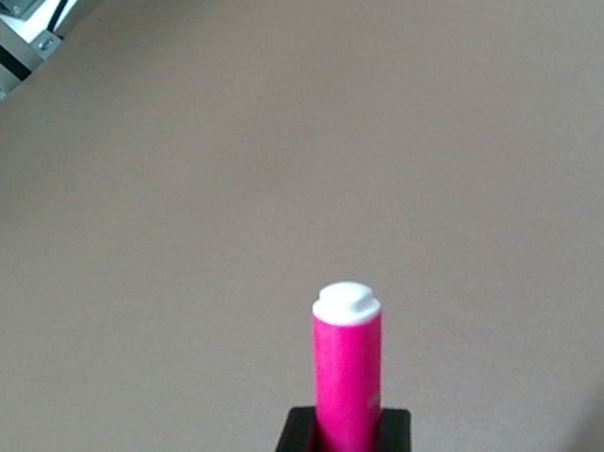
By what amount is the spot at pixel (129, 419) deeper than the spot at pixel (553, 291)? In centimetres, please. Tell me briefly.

by 6.8 cm

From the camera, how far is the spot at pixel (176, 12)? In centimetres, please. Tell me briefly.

Roughly 51.5 cm from the viewpoint.

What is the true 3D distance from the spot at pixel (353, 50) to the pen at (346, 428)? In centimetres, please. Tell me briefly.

I get 32.0 cm.

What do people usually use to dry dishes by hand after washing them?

a dish towel

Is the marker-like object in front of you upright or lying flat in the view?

It appears upright in the view.

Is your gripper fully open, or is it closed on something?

It is closed on a pink cylinder with a white end.

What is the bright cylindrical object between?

your two black gripper fingers

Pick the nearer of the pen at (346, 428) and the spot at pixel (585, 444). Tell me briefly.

The pen at (346, 428), it seems.

